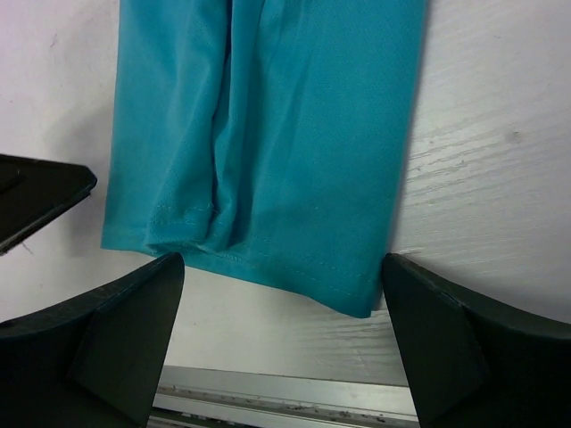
what is distance of pixel (497, 72) to the camera
Give it in centimeters.

12.6

Pixel (420, 222) nearer to the lens than pixel (340, 415)?

yes

I want to know how far the hem at (337, 297) is from the camera. Give it in centimeters.

15.4

How much extra distance from the camera does pixel (203, 78) have compared with pixel (500, 308)? Give it in centimeters.

9.3

Tell me the distance between the camera and pixel (327, 133). Give it in centimeters.

15.7

At what distance from the camera does pixel (345, 258) appear? Give it in centimeters.

15.3

how far is pixel (203, 78) from the hem at (337, 297) in real life
Give it in centimeters.

12.5

How far does pixel (340, 415) sit from pixel (500, 308)? Give it in centimeters.

11.4

